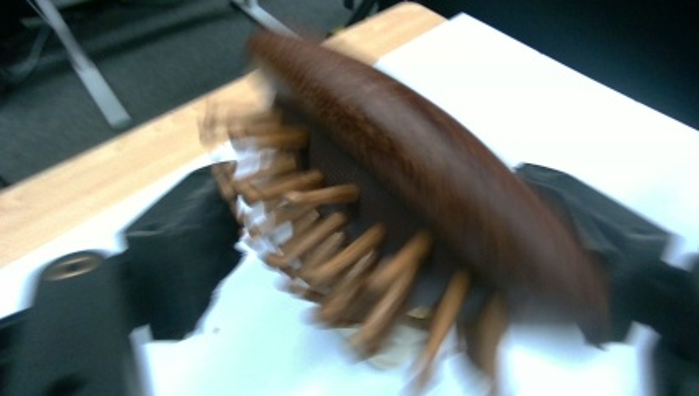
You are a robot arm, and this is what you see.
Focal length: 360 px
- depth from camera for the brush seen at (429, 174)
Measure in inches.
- ~2.4 in
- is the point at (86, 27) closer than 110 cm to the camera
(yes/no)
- no
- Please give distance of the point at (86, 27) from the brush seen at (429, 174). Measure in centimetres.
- ~198.2 cm
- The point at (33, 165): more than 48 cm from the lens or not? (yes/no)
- yes
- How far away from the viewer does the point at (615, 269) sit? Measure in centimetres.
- ~6.8 cm
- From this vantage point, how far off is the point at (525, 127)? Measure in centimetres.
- ~38.3 cm
